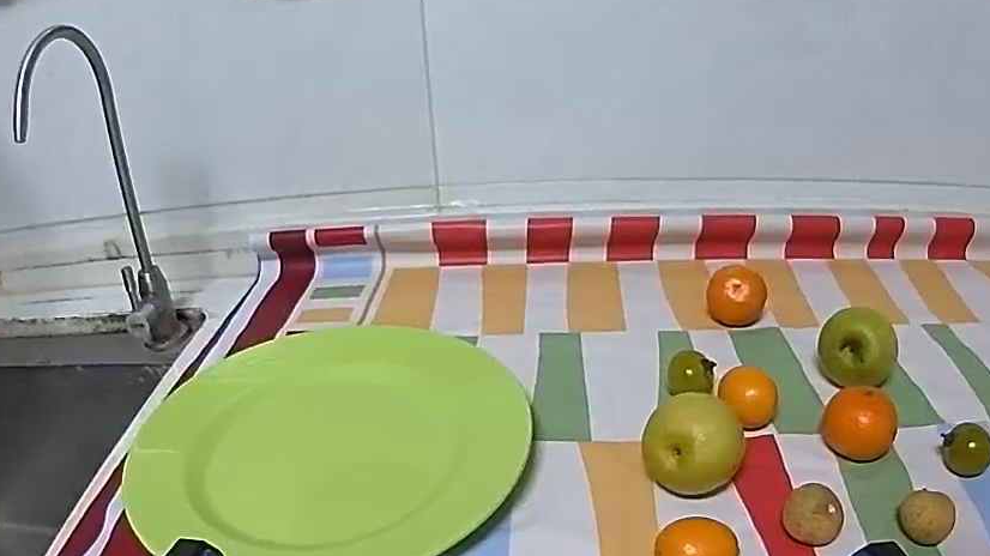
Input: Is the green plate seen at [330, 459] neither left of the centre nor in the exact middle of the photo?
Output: no
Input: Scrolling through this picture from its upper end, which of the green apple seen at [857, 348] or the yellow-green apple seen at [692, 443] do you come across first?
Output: the green apple
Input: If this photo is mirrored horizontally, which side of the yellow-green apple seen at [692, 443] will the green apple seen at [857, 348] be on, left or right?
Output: left
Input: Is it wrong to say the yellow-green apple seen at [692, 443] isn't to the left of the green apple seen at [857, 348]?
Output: yes
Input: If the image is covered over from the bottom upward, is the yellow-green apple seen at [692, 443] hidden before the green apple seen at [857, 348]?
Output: yes
